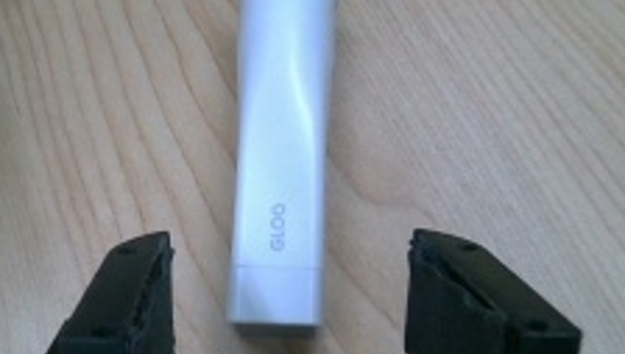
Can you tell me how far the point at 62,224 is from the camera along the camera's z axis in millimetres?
148

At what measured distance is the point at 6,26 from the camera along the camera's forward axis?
0.175 metres

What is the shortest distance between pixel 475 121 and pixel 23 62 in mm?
126

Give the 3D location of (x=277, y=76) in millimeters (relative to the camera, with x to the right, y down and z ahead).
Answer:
(-8, -23, 140)

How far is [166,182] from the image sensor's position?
15.3 cm

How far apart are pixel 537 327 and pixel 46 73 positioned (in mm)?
147

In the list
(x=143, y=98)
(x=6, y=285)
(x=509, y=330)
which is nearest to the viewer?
(x=509, y=330)

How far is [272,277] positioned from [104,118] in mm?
72

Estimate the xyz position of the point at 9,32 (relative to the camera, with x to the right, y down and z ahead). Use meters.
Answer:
(-0.089, -0.043, 0.174)

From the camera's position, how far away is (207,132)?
160mm

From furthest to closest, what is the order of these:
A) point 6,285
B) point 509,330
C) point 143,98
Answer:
point 143,98 > point 6,285 > point 509,330

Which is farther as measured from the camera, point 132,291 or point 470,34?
point 470,34

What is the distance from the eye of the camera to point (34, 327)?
0.136 m

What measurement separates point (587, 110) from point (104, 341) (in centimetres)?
13.9

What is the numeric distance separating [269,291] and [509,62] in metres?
0.094

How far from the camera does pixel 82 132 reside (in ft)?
0.523

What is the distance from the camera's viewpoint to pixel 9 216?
0.487ft

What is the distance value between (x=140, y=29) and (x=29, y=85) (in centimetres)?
3.5

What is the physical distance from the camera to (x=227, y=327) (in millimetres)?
137

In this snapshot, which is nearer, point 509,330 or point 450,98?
point 509,330

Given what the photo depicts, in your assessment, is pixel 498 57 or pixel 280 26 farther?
pixel 498 57

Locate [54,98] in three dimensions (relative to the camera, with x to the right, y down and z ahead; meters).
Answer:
(-0.072, -0.022, 0.164)

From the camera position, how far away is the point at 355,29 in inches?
6.86
